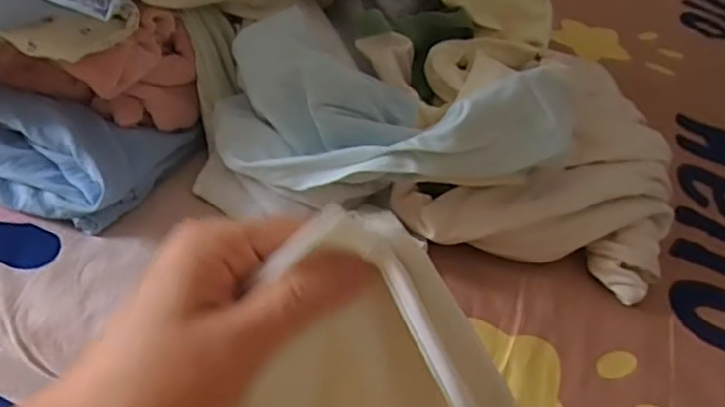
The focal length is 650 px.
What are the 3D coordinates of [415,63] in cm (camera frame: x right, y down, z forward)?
(4.7, -12.6, 58.5)

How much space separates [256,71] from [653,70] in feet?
1.89

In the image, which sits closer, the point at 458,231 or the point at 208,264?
the point at 208,264

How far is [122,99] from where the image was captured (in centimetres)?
53.0

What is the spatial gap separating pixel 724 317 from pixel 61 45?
56.9cm

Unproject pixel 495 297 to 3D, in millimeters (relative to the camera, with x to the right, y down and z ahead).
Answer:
(103, 73, 511)

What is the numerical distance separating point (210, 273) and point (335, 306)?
4.6cm

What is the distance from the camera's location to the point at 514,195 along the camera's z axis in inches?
20.32

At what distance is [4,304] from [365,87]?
0.31 metres

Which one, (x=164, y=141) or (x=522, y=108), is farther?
(x=164, y=141)

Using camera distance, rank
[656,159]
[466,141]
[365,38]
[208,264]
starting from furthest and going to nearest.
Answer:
[656,159] → [365,38] → [466,141] → [208,264]

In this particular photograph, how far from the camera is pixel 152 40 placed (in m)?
0.52

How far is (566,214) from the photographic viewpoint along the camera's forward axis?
0.53m

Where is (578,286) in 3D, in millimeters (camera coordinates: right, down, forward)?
(174, 67, 534)

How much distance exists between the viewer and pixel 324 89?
0.48 meters

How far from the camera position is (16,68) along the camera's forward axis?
1.754 ft

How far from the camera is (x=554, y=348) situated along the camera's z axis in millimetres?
483

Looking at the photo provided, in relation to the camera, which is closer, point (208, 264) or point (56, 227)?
point (208, 264)

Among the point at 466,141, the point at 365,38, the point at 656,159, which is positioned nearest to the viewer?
the point at 466,141

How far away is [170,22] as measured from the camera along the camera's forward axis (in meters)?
0.52

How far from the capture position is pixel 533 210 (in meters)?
0.52

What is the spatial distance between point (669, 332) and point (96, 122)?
19.15 inches

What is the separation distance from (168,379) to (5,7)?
1.169 ft
